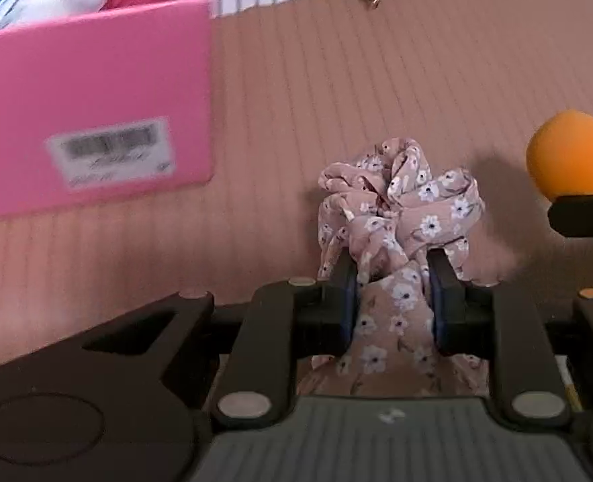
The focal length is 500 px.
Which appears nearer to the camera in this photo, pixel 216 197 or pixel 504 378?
pixel 504 378

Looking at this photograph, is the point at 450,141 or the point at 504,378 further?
the point at 450,141

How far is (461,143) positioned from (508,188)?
0.04 m

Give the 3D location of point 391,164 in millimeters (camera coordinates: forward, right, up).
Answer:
(164, 32, 25)

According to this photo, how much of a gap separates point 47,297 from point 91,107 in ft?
0.30

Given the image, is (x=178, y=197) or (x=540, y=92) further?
(x=540, y=92)

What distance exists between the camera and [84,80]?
15.6 centimetres

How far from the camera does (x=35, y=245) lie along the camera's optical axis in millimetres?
216

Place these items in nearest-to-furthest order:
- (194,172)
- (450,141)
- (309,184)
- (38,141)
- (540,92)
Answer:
1. (38,141)
2. (194,172)
3. (309,184)
4. (450,141)
5. (540,92)

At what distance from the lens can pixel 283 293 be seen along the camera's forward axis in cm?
10.2

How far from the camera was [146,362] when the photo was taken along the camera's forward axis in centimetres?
7.6

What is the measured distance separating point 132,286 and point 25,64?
0.11m

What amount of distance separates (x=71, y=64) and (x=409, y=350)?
0.445 ft

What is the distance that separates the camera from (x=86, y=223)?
22.5 cm

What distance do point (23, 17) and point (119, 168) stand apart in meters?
0.10

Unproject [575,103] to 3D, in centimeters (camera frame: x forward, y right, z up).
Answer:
(29.8, 19.1, 9.1)

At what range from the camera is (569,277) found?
236 millimetres

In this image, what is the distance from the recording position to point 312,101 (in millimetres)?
271

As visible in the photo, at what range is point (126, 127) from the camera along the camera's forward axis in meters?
0.18

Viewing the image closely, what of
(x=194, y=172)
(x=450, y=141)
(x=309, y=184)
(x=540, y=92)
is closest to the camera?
(x=194, y=172)

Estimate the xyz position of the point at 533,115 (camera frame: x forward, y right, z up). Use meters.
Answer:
(0.286, 0.150, 0.077)

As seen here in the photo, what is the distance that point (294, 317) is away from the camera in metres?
0.10

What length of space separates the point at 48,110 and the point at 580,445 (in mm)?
182
